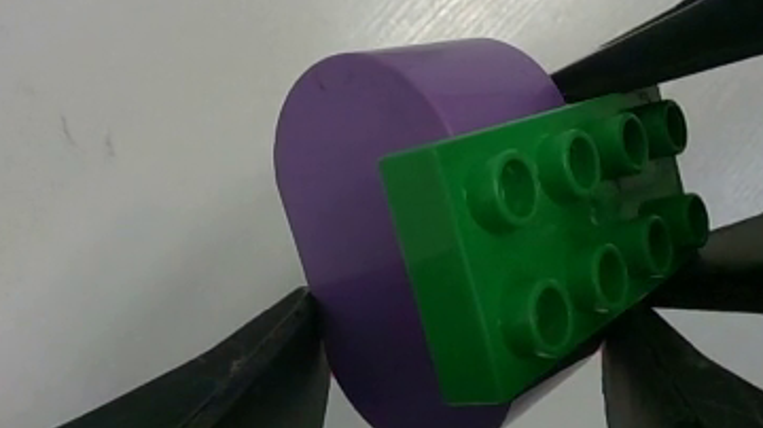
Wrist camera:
Question: The green block at <543, 223> — how wide is it in reality (cm)? Format: JSON
Answer: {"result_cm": 3.0}

Question: Can you tell how far the lilac block at <359, 107> is from the camera (cm)? Format: JSON
Answer: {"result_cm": 12.0}

